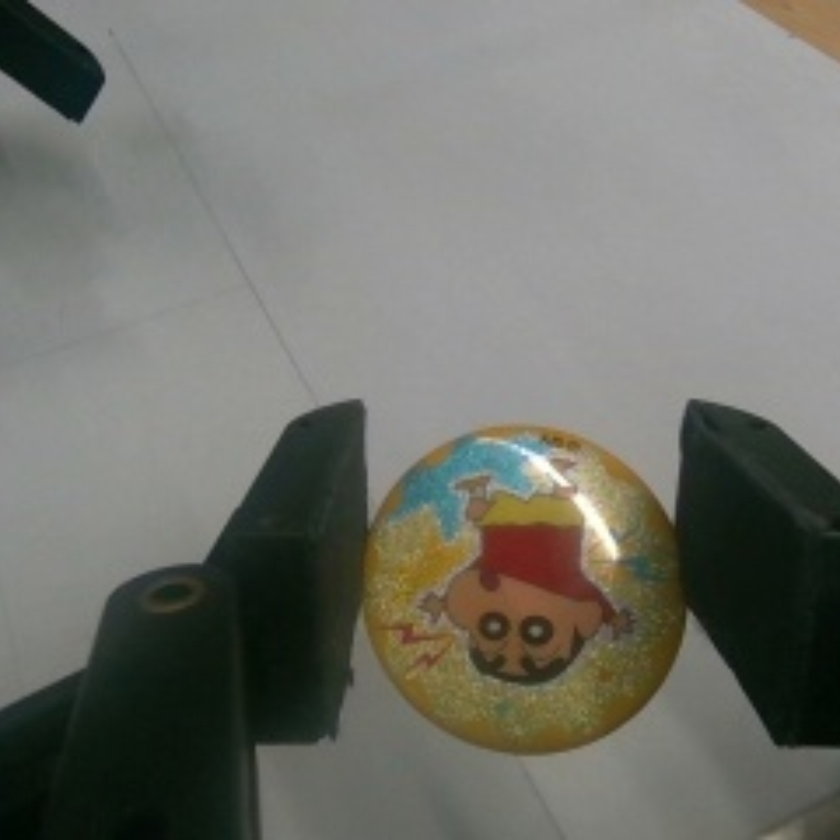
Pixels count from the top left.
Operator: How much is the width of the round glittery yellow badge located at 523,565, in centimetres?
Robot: 3.5 centimetres
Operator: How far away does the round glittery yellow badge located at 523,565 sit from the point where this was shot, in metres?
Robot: 0.083 metres
